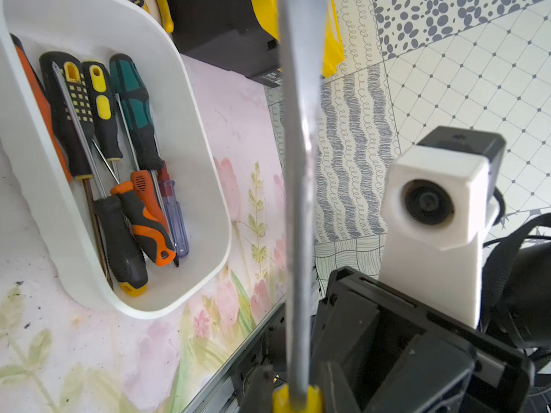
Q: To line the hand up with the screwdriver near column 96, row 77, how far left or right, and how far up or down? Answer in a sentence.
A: The planar move that aligns the end effector with the screwdriver near column 96, row 77 is 177 millimeters to the left and 74 millimeters up.
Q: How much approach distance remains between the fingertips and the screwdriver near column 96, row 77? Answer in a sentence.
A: The screwdriver near column 96, row 77 lies ahead of the gripper tips, along the gripper axis, by 222 millimeters.
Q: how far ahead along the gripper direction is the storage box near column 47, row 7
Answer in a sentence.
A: The gripper's remaining advance to be level with the storage box near column 47, row 7 is 202 millimeters.
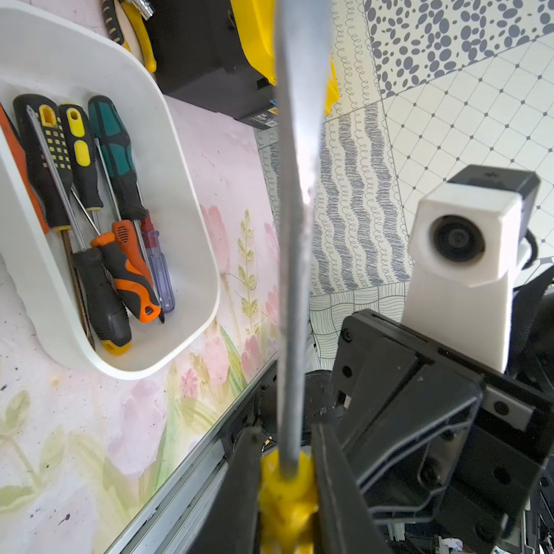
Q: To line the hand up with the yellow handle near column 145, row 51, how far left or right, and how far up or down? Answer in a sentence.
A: The planar move that aligns the end effector with the yellow handle near column 145, row 51 is 168 millimeters to the left and 139 millimeters up.
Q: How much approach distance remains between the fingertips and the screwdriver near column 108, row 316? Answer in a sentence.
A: The screwdriver near column 108, row 316 lies ahead of the gripper tips, along the gripper axis, by 152 millimeters.
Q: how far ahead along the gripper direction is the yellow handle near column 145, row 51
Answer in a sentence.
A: The gripper's remaining advance to be level with the yellow handle near column 145, row 51 is 382 millimeters.
